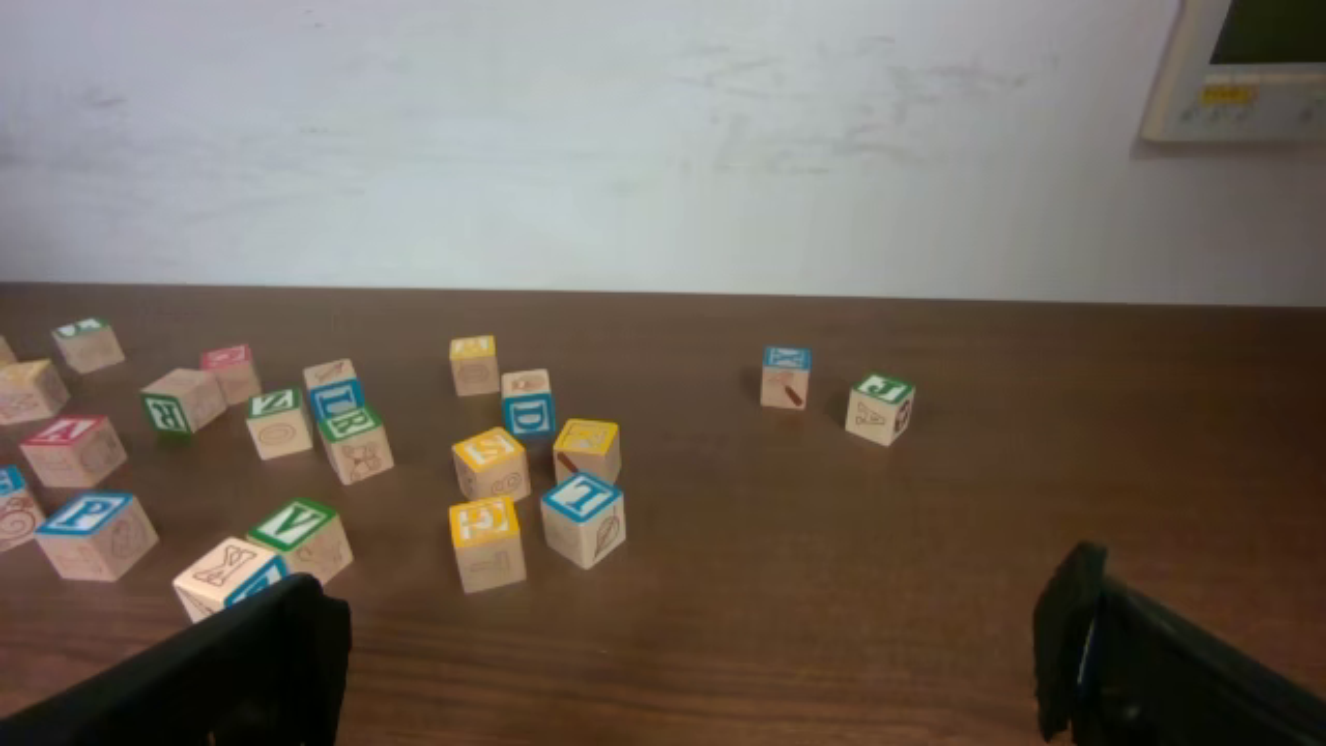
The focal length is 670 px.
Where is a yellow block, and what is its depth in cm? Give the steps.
Location: (485, 525)
Edge pixels: (452, 527), (515, 514)
Size in pixels = √((515 - 452)² + (527 - 514)²) = 64 px
True size ≈ 3.0 cm
Distance = focal length · true size / size in pixels = 670 · 3.0 / 64 = 31.4 cm
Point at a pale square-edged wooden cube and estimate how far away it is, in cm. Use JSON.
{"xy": [237, 570], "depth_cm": 29.4}
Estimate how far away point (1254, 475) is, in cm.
38.7
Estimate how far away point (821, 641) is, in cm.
29.4
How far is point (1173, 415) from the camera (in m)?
0.443
